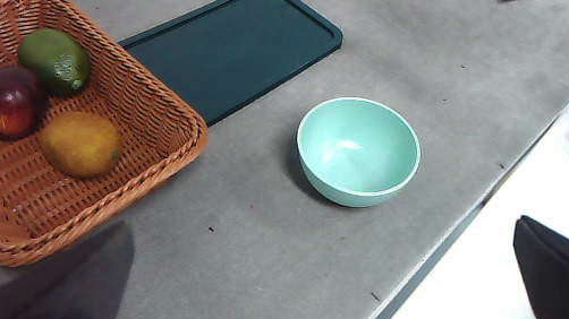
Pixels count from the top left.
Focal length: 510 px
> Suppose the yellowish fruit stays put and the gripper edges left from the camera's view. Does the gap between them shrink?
Yes
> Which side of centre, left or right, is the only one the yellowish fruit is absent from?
Right
